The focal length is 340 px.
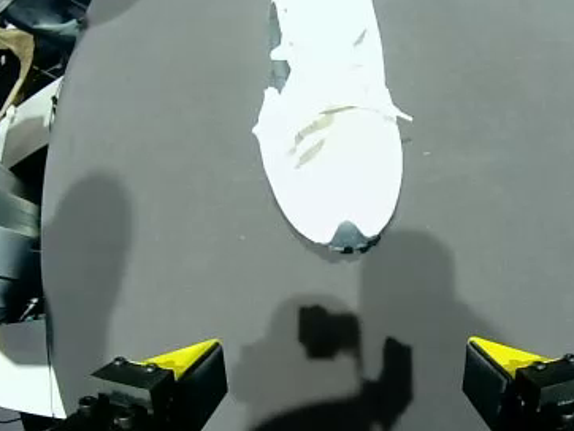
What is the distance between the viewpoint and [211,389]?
0.099 m

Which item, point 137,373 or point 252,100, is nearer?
point 137,373

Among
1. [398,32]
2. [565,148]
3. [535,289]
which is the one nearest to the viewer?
[535,289]

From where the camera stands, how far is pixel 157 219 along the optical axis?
11.43 inches

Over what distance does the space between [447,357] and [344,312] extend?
0.088 metres

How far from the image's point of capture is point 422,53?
288 mm

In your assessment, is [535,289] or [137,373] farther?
[535,289]

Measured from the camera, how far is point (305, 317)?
24.6 centimetres

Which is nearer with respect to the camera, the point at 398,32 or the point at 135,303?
the point at 135,303

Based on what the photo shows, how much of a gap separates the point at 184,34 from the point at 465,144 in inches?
13.17

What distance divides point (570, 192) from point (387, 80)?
0.203 meters

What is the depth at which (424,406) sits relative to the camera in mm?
210

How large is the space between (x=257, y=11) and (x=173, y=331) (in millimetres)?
344

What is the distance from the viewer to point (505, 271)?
0.734ft

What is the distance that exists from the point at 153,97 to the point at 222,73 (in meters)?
0.082

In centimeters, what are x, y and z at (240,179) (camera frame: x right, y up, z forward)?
(-4.0, 3.0, 28.5)

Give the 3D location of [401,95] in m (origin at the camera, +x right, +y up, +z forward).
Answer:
(0.101, 0.110, 0.279)

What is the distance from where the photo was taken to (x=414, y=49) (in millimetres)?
291

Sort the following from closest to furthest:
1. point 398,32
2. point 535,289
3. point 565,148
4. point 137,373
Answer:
point 137,373
point 535,289
point 565,148
point 398,32

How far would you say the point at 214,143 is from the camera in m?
0.299

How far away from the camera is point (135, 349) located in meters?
0.264

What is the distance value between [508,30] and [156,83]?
402mm

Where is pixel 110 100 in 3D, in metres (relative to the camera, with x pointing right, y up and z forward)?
(-0.215, 0.135, 0.345)
